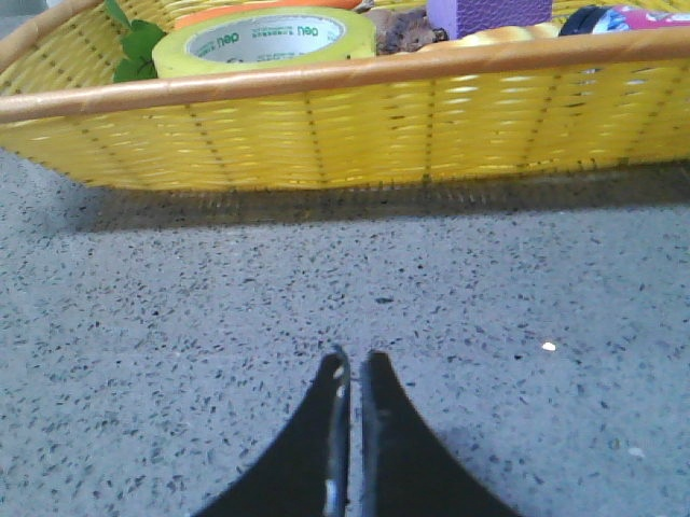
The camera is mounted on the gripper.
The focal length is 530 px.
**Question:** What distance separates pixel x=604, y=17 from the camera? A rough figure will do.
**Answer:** approx. 250 mm

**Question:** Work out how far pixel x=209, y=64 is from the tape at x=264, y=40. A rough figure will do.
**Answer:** approx. 77 mm

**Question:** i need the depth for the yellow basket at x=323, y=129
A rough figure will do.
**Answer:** approx. 209 mm

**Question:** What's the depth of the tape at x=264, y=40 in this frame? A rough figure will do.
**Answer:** approx. 311 mm

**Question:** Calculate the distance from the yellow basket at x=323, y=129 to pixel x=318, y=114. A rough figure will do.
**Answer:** approx. 9 mm

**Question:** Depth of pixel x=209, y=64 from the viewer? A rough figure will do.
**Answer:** approx. 245 mm

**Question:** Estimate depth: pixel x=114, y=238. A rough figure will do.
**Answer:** approx. 242 mm

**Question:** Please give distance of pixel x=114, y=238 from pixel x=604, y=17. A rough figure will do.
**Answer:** approx. 249 mm

